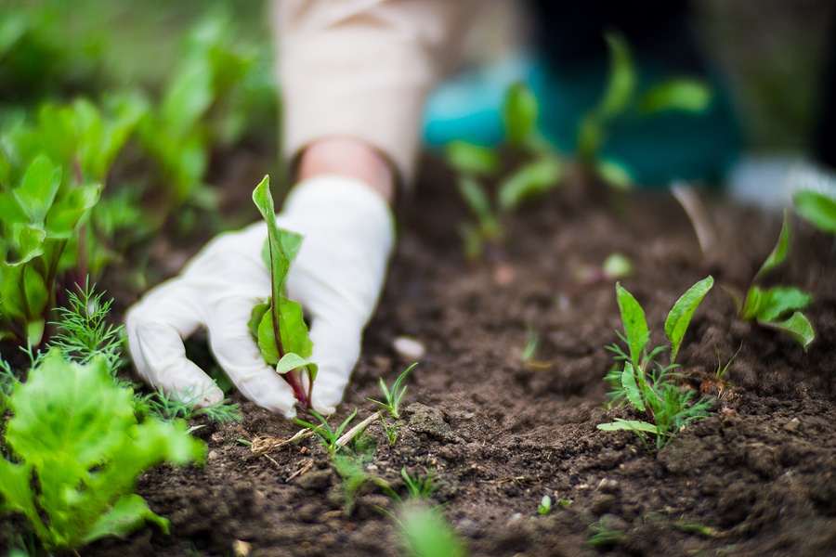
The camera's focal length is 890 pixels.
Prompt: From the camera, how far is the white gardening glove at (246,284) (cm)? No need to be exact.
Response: Depth: 46 centimeters.

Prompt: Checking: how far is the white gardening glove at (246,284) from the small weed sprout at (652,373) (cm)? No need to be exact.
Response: 21 centimeters or so.

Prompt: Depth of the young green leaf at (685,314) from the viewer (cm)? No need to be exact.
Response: That's 42 centimeters.

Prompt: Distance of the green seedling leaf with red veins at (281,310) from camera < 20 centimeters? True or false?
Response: False.

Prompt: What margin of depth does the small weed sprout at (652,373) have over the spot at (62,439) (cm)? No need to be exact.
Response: 8 centimeters more distance.

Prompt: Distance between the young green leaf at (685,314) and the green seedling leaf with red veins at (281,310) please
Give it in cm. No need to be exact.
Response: Roughly 19 centimeters in a straight line.

